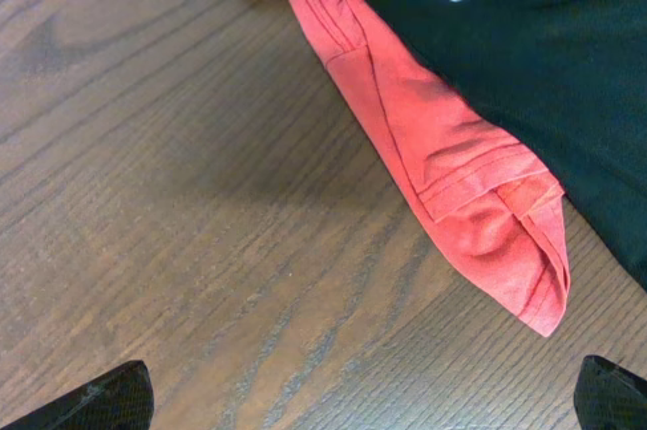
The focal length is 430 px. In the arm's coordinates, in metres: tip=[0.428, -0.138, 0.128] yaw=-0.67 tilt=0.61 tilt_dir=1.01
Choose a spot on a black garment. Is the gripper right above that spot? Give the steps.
Black garment: at (634, 85)
Spot straight below the gripper: (379, 347)
Error right in the picture ~ 0.136 m
Error up in the picture ~ 0.137 m
Picture right, in the arm's axes = (cos(yaw), sin(yaw)) = (cos(-0.67), sin(-0.67)) = (0.784, -0.621)
Picture up, in the arm's axes = (-sin(yaw), cos(yaw)) = (0.621, 0.784)
Move = error right * picture right + error up * picture up = 0.136 * (0.784, -0.621) + 0.137 * (0.621, 0.784) = (0.192, 0.023) m
Target = tip + move = (0.428, -0.138) + (0.192, 0.023) = (0.620, -0.115) m
Distance to move = sqrt(0.192**2 + 0.023**2) = 0.193 m
Lined up (within 0.02 m)? 0.193 >= 0.02, so no
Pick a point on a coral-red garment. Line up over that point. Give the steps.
Coral-red garment: at (480, 190)
Spot straight below the gripper: (379, 347)
Error right in the picture ~ 0.050 m
Error up in the picture ~ 0.078 m
Picture right, in the arm's axes = (cos(yaw), sin(yaw)) = (cos(-0.67), sin(-0.67)) = (0.784, -0.621)
Picture up, in the arm's axes = (-sin(yaw), cos(yaw)) = (0.621, 0.784)
Move = error right * picture right + error up * picture up = 0.050 * (0.784, -0.621) + 0.078 * (0.621, 0.784) = (0.088, 0.030) m
Target = tip + move = (0.428, -0.138) + (0.088, 0.030) = (0.516, -0.108) m
Distance to move = sqrt(0.088**2 + 0.030**2) = 0.093 m
Lined up before the move (within 0.02 m)? 0.093 >= 0.02, so no
